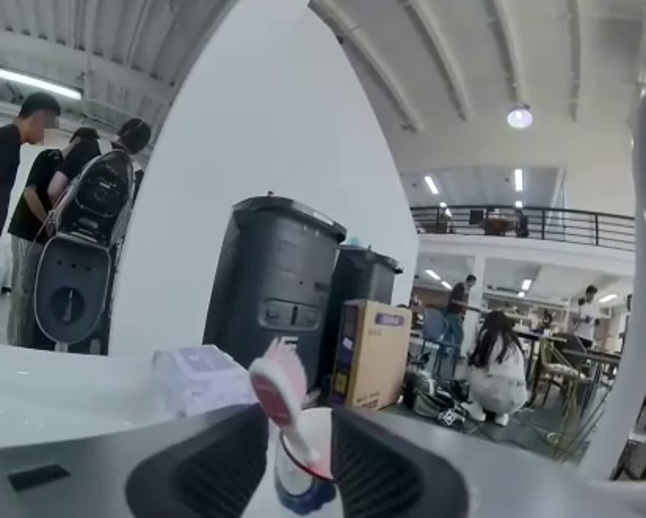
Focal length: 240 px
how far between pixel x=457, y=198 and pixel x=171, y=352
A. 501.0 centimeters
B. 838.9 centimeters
B. 838.9 centimeters
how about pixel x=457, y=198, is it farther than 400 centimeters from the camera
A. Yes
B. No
A. Yes
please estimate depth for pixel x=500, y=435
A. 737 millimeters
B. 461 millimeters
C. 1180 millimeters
C. 1180 millimeters
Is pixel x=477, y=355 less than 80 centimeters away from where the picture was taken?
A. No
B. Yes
A. No
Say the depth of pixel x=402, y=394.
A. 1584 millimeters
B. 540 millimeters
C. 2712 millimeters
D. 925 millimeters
A. 1584 millimeters
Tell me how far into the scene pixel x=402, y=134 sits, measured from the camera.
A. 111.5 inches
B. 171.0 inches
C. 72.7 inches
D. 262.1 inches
D. 262.1 inches
